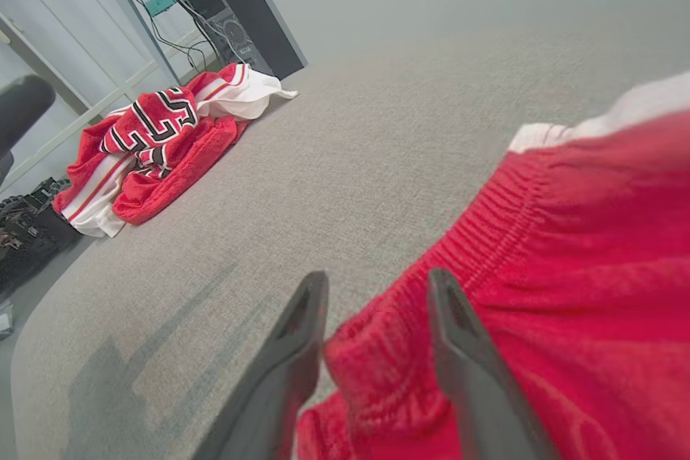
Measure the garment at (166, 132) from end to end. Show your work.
Actual span ≈ 25.2 cm
Edges: (66, 217), (246, 65)
Span in pixels = sqrt((246 - 66)^2 + (217 - 65)^2) = 236 px
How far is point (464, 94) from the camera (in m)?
0.245
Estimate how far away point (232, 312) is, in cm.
20.3
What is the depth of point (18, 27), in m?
1.854
